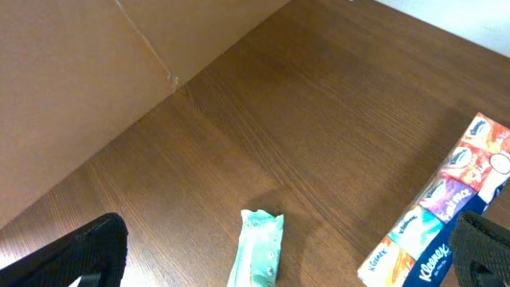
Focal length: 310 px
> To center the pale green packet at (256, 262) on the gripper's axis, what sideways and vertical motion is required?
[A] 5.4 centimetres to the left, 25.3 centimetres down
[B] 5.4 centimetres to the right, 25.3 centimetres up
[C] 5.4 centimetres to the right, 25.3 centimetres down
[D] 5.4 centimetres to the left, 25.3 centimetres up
[A]
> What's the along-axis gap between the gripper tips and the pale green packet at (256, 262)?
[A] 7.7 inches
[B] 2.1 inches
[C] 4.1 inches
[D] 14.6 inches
[A]
